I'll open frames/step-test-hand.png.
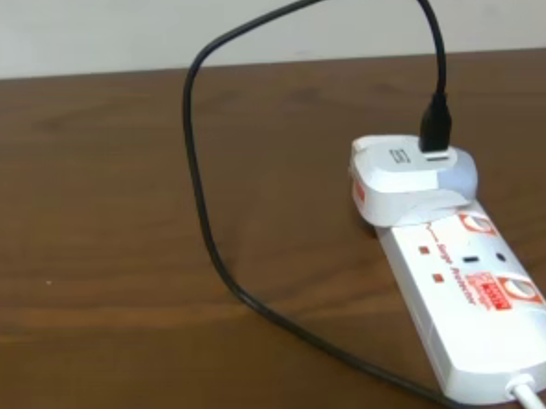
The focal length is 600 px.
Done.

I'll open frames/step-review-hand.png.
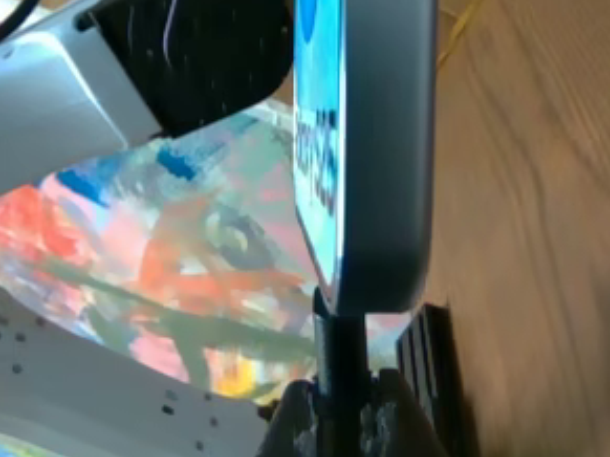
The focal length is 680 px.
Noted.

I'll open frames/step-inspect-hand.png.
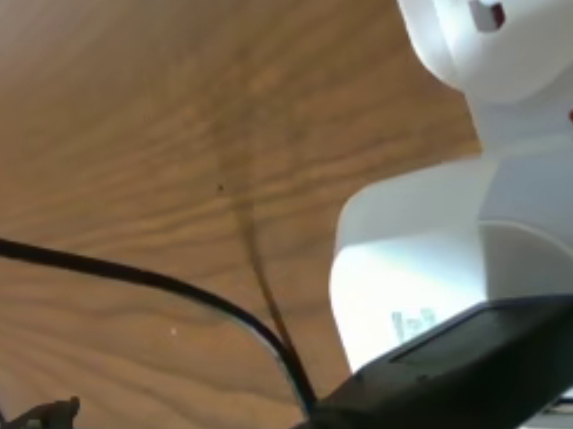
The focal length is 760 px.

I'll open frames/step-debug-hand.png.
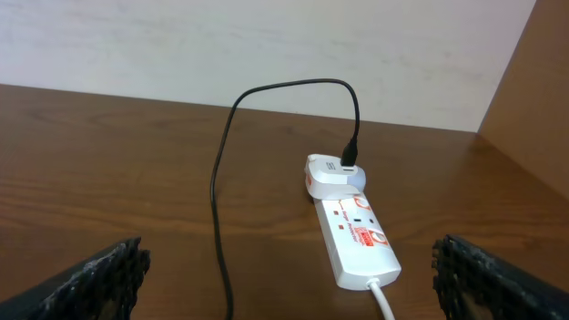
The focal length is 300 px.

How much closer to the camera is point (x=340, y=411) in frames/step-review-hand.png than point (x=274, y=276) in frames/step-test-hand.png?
264mm
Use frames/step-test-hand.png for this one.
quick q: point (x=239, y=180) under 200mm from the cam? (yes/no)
no
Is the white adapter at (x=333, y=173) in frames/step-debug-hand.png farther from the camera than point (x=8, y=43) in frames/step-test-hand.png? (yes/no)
no
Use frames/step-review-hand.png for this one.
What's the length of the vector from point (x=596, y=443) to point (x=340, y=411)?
roughly 355mm
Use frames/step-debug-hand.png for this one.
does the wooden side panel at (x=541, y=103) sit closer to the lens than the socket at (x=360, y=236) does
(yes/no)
no
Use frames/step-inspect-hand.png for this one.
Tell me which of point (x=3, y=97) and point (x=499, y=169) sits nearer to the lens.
point (x=499, y=169)
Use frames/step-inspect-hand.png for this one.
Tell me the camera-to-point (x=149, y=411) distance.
roughly 356mm
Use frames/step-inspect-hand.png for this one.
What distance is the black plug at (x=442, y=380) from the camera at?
roughly 67mm
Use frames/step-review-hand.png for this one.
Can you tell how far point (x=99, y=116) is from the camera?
roughly 260mm
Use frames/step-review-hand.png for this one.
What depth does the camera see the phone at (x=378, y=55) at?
roughly 49mm
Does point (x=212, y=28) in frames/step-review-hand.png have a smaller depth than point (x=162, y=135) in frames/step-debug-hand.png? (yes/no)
yes
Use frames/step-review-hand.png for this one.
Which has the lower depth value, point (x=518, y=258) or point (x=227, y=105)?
point (x=227, y=105)
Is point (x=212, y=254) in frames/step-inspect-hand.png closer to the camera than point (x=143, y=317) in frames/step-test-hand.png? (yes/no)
yes
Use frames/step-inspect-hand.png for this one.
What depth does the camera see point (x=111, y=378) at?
roughly 379mm
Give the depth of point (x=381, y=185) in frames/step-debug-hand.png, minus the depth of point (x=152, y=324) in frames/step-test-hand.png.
107mm
